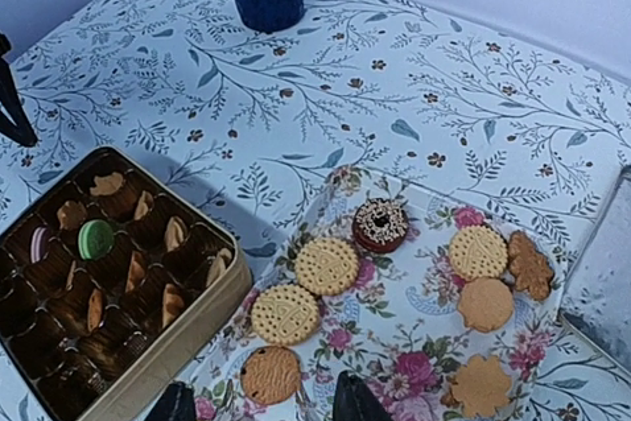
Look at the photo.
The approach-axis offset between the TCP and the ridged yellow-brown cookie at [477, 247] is 19.2cm.
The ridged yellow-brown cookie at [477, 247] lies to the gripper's right.
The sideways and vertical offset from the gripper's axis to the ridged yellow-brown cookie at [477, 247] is 16.4cm to the right and 10.1cm down.
